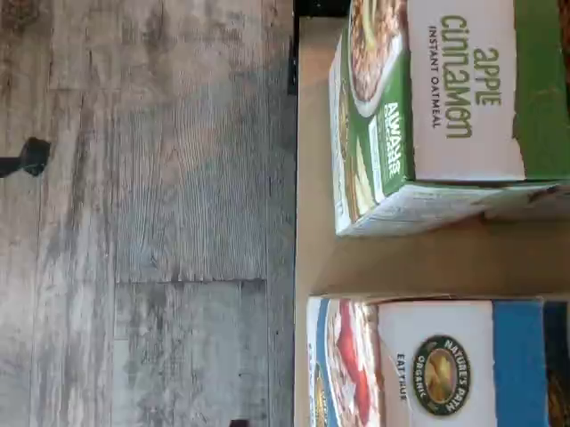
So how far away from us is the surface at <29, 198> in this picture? Somewhere near 485 mm.
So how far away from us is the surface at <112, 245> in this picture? Somewhere near 478 mm.
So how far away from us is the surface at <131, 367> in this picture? Somewhere near 464 mm.
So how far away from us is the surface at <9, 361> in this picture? Somewhere near 467 mm.
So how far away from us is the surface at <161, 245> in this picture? Somewhere near 477 mm.
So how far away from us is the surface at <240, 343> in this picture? Somewhere near 465 mm.
